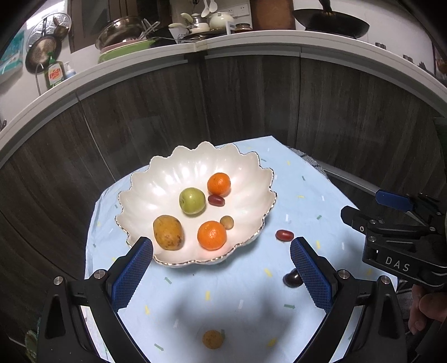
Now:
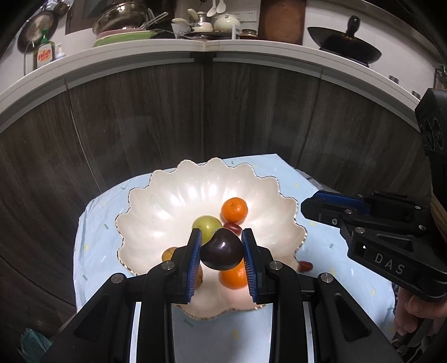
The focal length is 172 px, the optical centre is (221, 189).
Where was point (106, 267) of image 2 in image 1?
[111, 236]
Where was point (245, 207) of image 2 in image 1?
[226, 180]
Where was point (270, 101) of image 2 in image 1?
[259, 87]
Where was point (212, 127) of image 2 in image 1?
[215, 119]
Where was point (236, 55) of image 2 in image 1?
[223, 50]
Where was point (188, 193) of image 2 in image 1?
[182, 173]
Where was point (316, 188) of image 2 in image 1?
[309, 164]
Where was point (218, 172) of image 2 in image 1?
[208, 154]
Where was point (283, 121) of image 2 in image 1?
[274, 105]
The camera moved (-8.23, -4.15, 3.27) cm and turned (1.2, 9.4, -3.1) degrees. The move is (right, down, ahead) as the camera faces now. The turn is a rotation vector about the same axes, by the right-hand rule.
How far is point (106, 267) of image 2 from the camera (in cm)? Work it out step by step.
Match in image 1: (111, 236)
Lens distortion: too large to triangulate
Depth ~ 21.7 cm
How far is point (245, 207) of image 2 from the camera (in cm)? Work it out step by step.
Match in image 1: (226, 180)
Lens distortion: small
Without the rotation = (226, 180) rotated by (-1.2, -9.4, 3.1) degrees = (198, 183)
Disparity in x = 198 - 245 = -47 px
Pixels from centre = 198 - 221 = -23 px
Depth = (focal length * move right - pixels from centre * move ahead) / disparity = (172 * (-8.23) - (-23) * 3.27) / (-47) = (-1415.56 - (-75.21)) / (-47) = -1340.35 / (-47) = 28.5 cm
